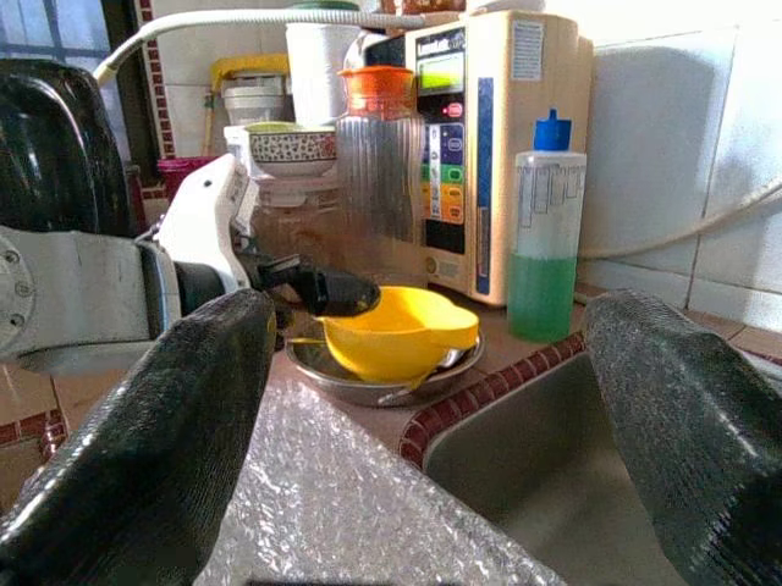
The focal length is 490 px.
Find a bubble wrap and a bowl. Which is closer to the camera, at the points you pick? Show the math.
Bubble wrap: at (326, 507), depth ≈ 24.9 cm
Bowl: at (286, 149), depth ≈ 52.4 cm
Depths: 24.9 < 52.4
Closer: bubble wrap
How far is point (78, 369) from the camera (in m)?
0.197
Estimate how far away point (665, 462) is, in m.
0.072
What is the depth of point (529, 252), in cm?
44.1
